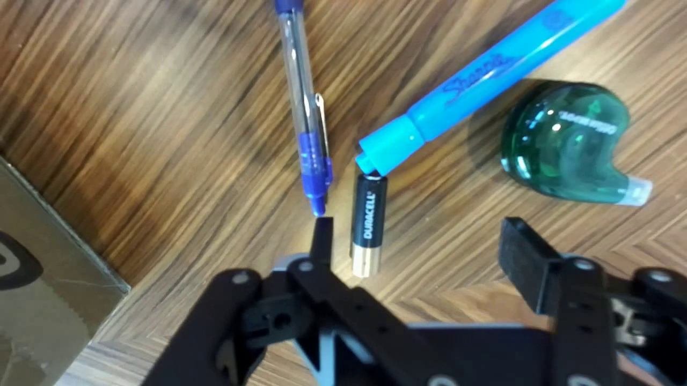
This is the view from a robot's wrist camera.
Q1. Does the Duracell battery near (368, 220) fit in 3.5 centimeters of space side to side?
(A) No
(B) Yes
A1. B

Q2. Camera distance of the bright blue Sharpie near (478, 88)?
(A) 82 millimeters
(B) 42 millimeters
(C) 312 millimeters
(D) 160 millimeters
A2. D

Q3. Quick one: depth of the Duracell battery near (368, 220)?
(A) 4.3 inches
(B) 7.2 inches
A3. B

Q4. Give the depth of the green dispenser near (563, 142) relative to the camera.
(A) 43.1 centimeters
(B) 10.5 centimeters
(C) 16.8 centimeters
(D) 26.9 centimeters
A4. C

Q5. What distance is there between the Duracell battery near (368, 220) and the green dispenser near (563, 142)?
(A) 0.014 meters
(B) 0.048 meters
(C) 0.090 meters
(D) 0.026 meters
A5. C

